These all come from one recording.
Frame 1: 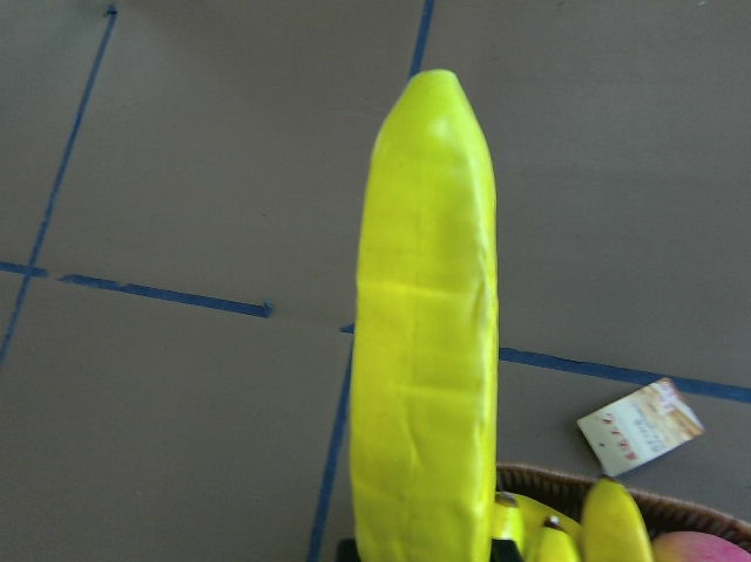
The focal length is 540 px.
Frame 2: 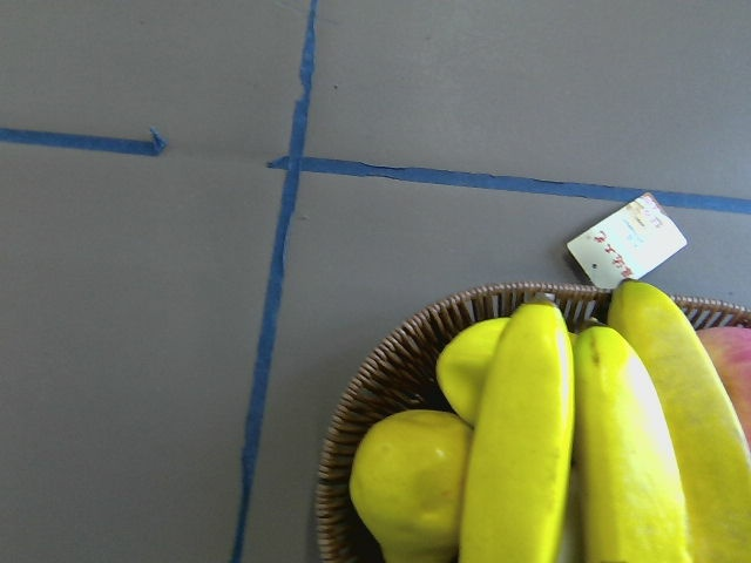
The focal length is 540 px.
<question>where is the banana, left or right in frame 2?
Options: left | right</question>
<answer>right</answer>
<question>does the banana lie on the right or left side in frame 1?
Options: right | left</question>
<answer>right</answer>
